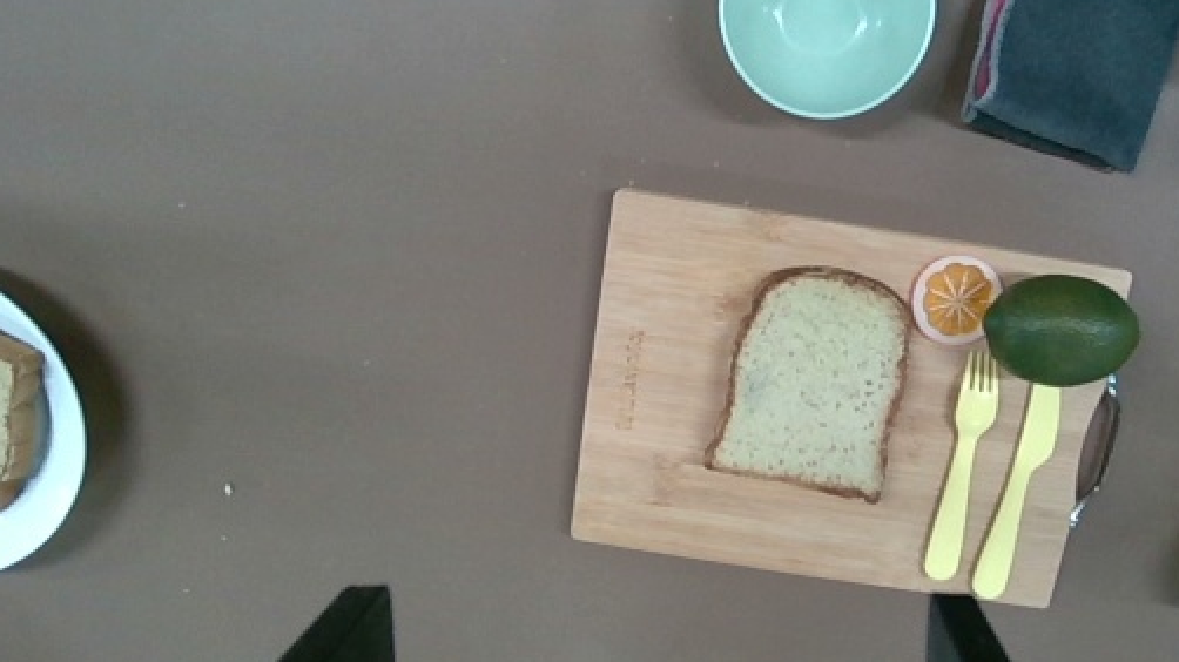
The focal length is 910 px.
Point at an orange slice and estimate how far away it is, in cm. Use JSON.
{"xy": [954, 299], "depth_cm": 56.5}
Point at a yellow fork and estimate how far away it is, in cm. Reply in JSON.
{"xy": [966, 463], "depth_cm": 58.7}
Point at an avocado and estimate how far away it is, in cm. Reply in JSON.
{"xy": [1065, 329], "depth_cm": 51.2}
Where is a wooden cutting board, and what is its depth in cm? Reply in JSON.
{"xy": [658, 386], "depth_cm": 58.4}
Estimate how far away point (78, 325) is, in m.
0.60
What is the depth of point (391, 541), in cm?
62.4
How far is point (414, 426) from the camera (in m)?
0.61
